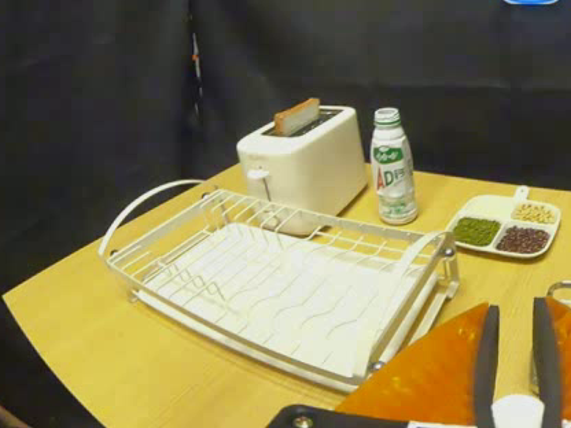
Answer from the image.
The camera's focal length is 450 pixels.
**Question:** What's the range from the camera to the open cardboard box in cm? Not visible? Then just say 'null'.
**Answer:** null

